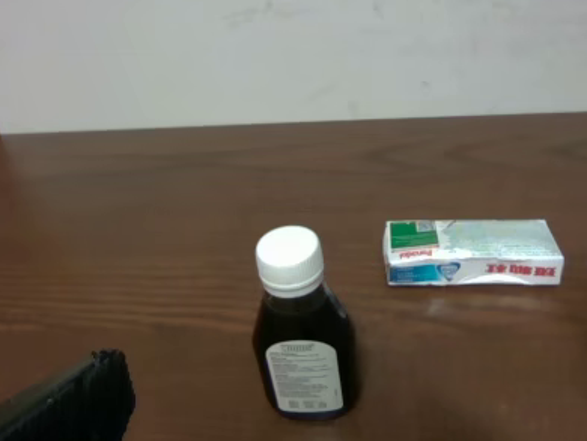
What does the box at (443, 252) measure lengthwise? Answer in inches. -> I'd put the box at (443, 252) at 4.7 inches.
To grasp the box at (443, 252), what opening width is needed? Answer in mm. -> About 47 millimetres, judging by the image.
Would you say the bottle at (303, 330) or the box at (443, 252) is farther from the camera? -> The box is deeper.
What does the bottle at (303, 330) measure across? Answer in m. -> It's about 0.045 metres across.
